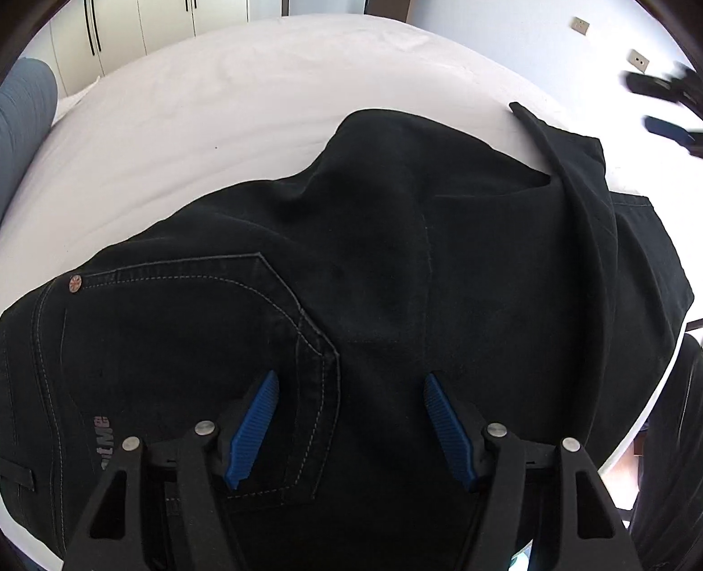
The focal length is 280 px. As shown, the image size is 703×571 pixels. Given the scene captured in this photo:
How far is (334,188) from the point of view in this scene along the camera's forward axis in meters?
0.151

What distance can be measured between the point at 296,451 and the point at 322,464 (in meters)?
0.013

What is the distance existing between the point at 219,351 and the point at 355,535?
112 millimetres

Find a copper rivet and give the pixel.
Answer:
(75,283)

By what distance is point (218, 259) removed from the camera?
12.8 cm

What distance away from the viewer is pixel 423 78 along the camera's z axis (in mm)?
249

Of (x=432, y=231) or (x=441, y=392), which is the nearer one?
(x=441, y=392)

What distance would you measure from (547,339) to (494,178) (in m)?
0.123

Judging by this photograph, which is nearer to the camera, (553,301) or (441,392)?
(441,392)

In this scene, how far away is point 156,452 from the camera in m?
0.059

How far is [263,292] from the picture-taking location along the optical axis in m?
0.128

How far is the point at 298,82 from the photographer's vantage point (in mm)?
226

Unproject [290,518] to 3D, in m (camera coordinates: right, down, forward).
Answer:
(-0.029, 0.109, 0.093)

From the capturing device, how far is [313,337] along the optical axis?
121mm

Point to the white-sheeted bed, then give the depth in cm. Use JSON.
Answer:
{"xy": [261, 103], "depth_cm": 21.2}

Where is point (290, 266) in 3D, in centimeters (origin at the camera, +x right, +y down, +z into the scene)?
(-3.0, -0.9, 13.2)

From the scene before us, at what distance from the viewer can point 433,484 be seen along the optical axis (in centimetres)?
10.1

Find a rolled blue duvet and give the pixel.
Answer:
(18, 125)

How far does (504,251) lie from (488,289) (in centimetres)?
3.1
